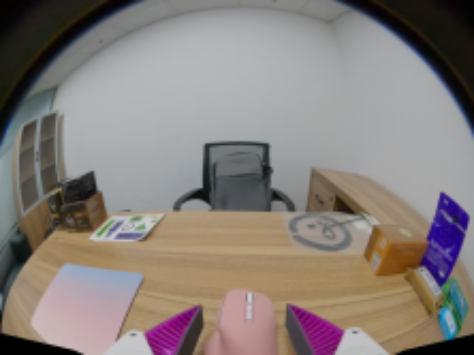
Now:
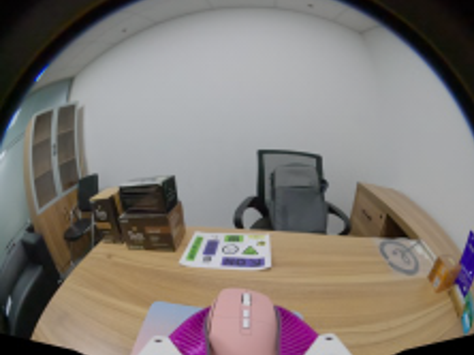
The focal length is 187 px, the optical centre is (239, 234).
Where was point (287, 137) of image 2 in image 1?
[241, 130]
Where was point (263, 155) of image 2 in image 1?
[210, 148]
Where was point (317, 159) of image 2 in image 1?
[264, 147]
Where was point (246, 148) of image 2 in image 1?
[202, 144]
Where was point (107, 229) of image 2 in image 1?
[57, 219]
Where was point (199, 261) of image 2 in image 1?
[102, 237]
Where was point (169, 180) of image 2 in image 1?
[88, 174]
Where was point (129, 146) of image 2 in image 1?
[99, 150]
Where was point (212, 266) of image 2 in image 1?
[108, 239]
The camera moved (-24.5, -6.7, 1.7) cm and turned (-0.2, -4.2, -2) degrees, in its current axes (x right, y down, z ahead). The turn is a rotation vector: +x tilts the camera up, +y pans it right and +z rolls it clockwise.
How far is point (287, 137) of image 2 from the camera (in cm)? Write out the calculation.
In image 1: (241, 130)
Lens distortion: too large to triangulate
Depth ≈ 135.0 cm
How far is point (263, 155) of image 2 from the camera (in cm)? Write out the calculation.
In image 1: (210, 148)
Lens distortion: too large to triangulate
Depth ≈ 110.4 cm
